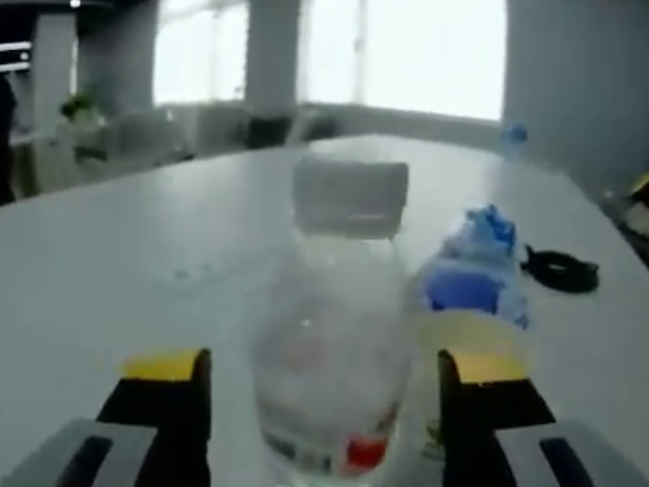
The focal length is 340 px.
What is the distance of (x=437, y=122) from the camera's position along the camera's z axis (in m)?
2.281

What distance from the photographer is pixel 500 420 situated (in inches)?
2.61

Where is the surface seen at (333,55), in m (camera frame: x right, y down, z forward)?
(0.077, -1.555, 2.525)

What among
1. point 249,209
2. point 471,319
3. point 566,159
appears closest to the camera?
point 471,319

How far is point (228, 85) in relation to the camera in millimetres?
3158

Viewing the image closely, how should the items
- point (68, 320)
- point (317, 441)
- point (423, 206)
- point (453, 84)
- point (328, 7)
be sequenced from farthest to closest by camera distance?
point (328, 7), point (453, 84), point (423, 206), point (68, 320), point (317, 441)

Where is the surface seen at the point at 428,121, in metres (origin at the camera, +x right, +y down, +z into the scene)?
(0.772, -0.889, 2.319)

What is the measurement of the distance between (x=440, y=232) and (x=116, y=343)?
18.82 inches

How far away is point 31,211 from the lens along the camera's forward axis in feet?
1.660

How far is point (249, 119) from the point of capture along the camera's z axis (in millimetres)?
2538

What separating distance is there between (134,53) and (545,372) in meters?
5.440

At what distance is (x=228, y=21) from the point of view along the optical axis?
2.897 meters

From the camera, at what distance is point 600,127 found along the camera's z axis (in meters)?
1.650

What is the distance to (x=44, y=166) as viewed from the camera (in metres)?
1.945

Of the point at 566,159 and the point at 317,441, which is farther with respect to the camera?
the point at 566,159

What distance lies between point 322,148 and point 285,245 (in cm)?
94.7

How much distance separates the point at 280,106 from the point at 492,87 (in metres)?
1.848

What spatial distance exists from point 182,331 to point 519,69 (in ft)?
8.146

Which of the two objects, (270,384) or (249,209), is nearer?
(270,384)

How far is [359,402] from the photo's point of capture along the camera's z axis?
0.093m

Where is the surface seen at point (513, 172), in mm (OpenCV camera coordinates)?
(733, -257, 1153)

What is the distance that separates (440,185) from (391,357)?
819 mm
